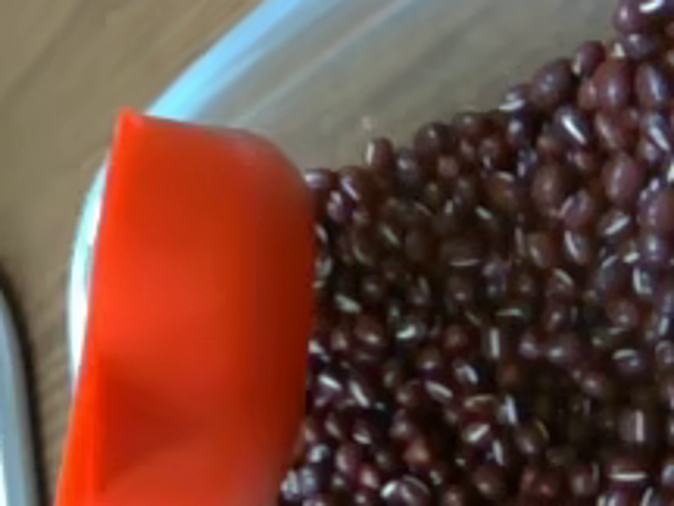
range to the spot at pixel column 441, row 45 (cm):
17
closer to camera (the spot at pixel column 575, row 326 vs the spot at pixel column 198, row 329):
spot at pixel column 198, row 329
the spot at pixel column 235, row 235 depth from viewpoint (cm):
13
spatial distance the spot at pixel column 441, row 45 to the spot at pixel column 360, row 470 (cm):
8
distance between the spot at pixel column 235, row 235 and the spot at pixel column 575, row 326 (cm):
7
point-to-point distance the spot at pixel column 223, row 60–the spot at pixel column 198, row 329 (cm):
7
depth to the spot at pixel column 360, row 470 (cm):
20
